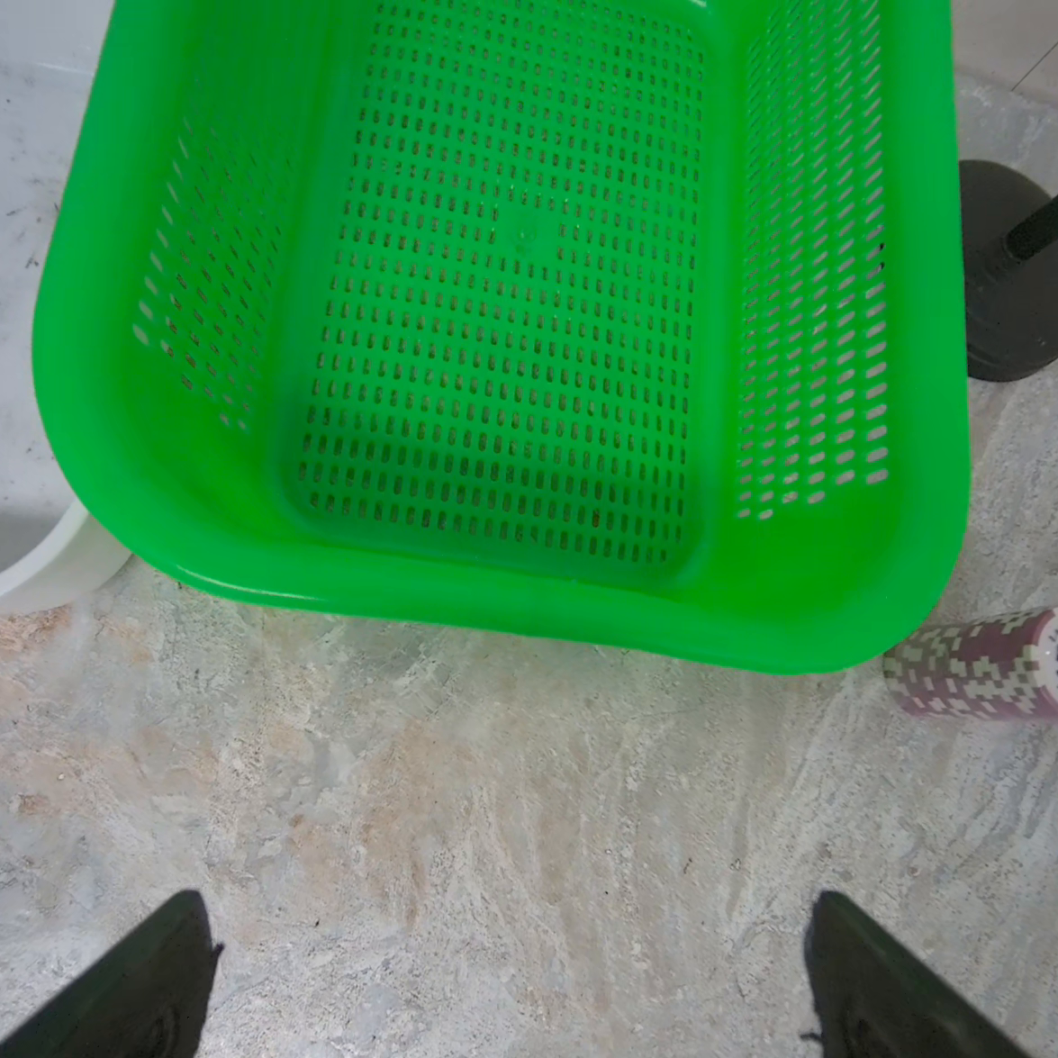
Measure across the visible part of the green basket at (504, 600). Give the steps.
True size ≈ 27.0 cm
Edges: (32, 337), (964, 337)
Size in pixels = 964 - 32 = 932 px
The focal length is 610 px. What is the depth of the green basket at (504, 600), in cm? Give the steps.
Distance from the camera = focal length * true size / size in pixels = 610 * 27.0 / 932 = 17.7 cm
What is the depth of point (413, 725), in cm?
24.6
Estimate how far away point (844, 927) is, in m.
0.08
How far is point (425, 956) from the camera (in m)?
0.23
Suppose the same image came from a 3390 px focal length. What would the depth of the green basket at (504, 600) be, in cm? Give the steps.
Distance from the camera = focal length * true size / size in pixels = 3390 * 27.0 / 932 = 98.2 cm
